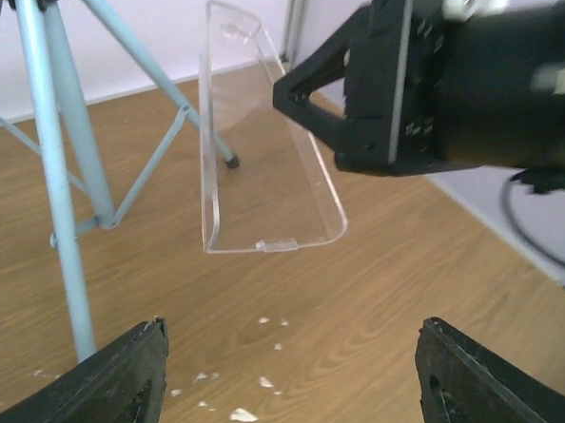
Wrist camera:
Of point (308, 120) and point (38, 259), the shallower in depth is point (308, 120).
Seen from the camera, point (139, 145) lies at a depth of 527 millimeters.
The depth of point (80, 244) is 412 millimeters.
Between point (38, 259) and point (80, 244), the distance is 41 millimeters.
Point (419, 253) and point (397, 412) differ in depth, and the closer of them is point (397, 412).
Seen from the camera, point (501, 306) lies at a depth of 441 millimeters.
